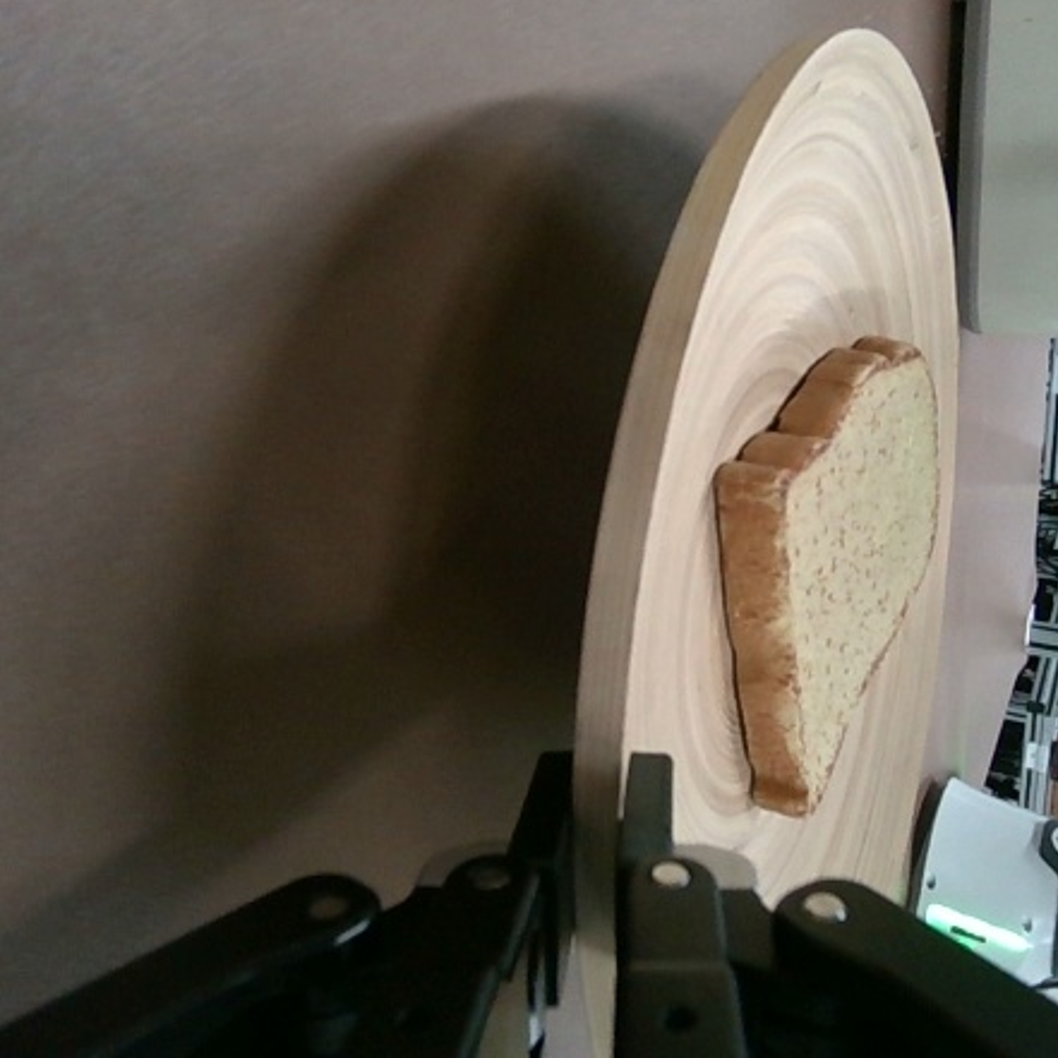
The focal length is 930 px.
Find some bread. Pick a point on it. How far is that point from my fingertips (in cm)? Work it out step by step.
Where the fingertips would meet: at (601, 844), depth ≈ 16.4 cm
Bread: at (845, 555), depth ≈ 25.3 cm
Ahead = object depth − fingertip depth = 25.3 − 16.4 = 8.9 cm
Right of the fingertips ≈ 6.1 cm
Down from the fingertips ≈ -4.5 cm
Distance = √(ahead² + right² + down²) = √(8.9² + 6.1² + (-4.5)²) = 11.7 cm
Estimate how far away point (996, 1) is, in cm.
54.6
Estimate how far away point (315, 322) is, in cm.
17.0
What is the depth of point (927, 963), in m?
0.100
